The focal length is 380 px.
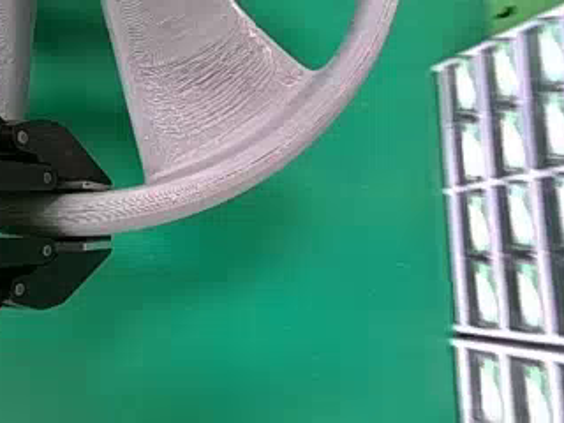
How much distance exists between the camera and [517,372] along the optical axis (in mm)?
373

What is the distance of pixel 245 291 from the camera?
298 millimetres

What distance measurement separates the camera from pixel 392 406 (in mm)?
362

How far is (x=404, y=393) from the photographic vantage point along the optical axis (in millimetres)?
374

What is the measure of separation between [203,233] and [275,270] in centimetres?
6.9

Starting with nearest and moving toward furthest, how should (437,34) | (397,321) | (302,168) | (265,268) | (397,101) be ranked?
(265,268), (302,168), (397,321), (397,101), (437,34)

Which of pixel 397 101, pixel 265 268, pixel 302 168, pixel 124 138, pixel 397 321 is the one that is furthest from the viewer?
pixel 397 101

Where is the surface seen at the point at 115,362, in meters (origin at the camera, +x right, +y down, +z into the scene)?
(-0.109, 0.098, 0.241)

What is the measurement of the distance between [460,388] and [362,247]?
0.646 ft

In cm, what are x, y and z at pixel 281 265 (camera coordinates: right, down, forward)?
(-0.1, 4.5, 32.0)

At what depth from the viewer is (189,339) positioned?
268 millimetres

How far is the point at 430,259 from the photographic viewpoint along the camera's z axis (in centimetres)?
42.6

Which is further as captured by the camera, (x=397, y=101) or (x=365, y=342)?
(x=397, y=101)

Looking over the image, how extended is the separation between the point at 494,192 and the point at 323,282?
218 millimetres

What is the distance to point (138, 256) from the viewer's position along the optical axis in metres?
0.261

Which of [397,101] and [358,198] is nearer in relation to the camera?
[358,198]

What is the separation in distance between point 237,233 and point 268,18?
0.705 ft

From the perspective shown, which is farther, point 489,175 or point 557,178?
point 489,175

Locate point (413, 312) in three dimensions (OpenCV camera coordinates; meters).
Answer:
(0.136, 0.105, 0.399)

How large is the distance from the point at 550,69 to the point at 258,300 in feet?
1.171

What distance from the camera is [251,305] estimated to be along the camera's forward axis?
0.299 metres

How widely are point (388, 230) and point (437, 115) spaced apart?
176 millimetres

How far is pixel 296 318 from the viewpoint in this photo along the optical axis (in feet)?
1.049
